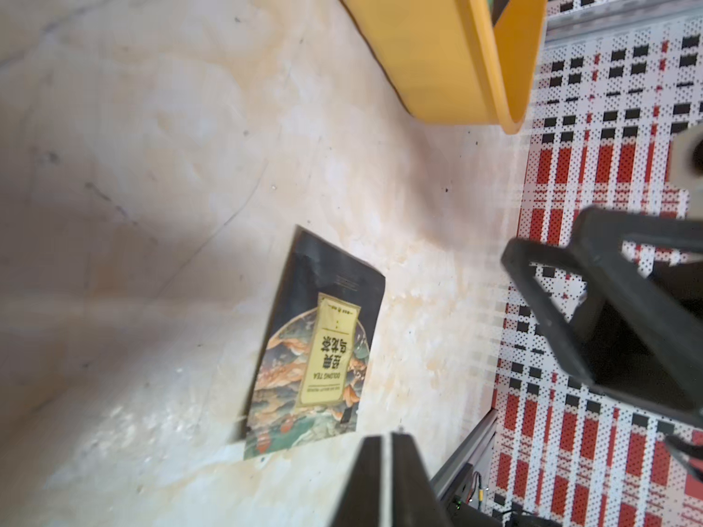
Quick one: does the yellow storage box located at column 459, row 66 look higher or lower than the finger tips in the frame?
higher
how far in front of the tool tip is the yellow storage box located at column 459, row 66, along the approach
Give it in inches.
4.3in
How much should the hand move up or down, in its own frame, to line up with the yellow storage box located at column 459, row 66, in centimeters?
up 10.3cm
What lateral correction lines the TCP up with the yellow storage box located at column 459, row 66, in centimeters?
right 3.5cm
